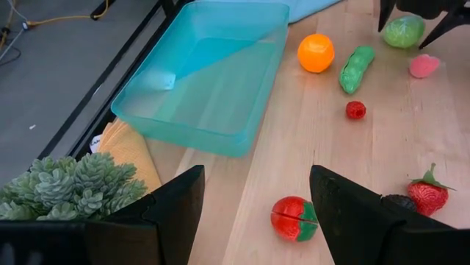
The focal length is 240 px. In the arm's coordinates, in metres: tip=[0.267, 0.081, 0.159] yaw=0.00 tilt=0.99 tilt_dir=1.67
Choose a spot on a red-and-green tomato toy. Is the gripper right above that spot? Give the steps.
Red-and-green tomato toy: pixel (294, 221)
Spot straight below the gripper: (274, 249)
Gap right in the image ≈ 0.023 m
Gap up in the image ≈ 0.017 m
Image right, in the arm's axes = (cos(yaw), sin(yaw)) = (cos(0.00), sin(0.00)) = (1.000, 0.000)
Image up, in the arm's axes = (-sin(yaw), cos(yaw)) = (0.000, 1.000)
Move = gap right × image right + gap up × image up = 0.023 × (1.000, 0.000) + 0.017 × (0.000, 1.000) = (0.023, 0.017) m
Goal = tip + move = (0.267, 0.081) + (0.023, 0.017) = (0.290, 0.098) m
Distance to move = √(0.023² + 0.017²) = 0.029 m
Lined up (within 0.02 m)? 0.029 ≥ 0.02, so no
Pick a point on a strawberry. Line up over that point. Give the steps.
Strawberry: pixel (428, 193)
Spot straight below the gripper: (274, 249)
Gap right in the image ≈ 0.155 m
Gap up in the image ≈ 0.039 m
Image right, in the arm's axes = (cos(yaw), sin(yaw)) = (cos(0.00), sin(0.00)) = (1.000, 0.000)
Image up, in the arm's axes = (-sin(yaw), cos(yaw)) = (0.000, 1.000)
Move = gap right × image right + gap up × image up = 0.155 × (1.000, 0.000) + 0.039 × (0.000, 1.000) = (0.155, 0.039) m
Goal = tip + move = (0.267, 0.081) + (0.155, 0.039) = (0.422, 0.120) m
Distance to move = √(0.155² + 0.039²) = 0.160 m
Lined up before the move (within 0.02 m)? 0.160 ≥ 0.02, so no
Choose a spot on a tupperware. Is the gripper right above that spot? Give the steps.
Tupperware: pixel (192, 99)
Spot straight below the gripper: (274, 249)
Gap right in the image ≈ -0.110 m
Gap up in the image ≈ 0.222 m
Image right, in the arm's axes = (cos(yaw), sin(yaw)) = (cos(0.00), sin(0.00)) = (1.000, 0.000)
Image up, in the arm's axes = (-sin(yaw), cos(yaw)) = (0.000, 1.000)
Move = gap right × image right + gap up × image up = -0.110 × (1.000, 0.000) + 0.222 × (0.000, 1.000) = (-0.110, 0.222) m
Goal = tip + move = (0.267, 0.081) + (-0.110, 0.222) = (0.157, 0.303) m
Distance to move = √((-0.110)² + 0.222²) = 0.248 m
Lined up (within 0.02 m)? 0.248 ≥ 0.02, so no
